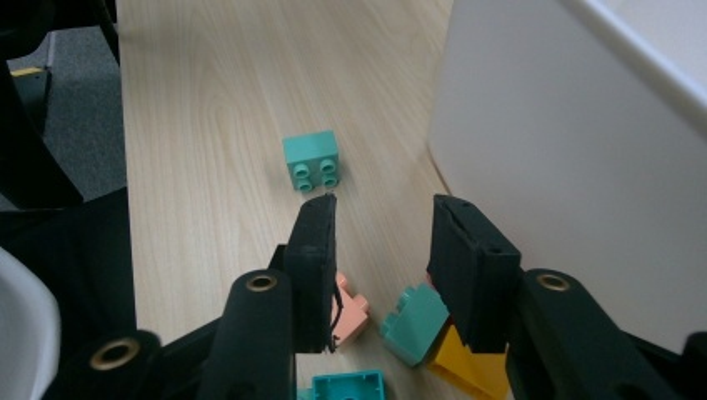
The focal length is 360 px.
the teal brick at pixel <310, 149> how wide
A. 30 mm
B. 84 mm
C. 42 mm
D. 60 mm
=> A
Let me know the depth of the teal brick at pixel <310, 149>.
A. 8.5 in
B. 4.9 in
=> A
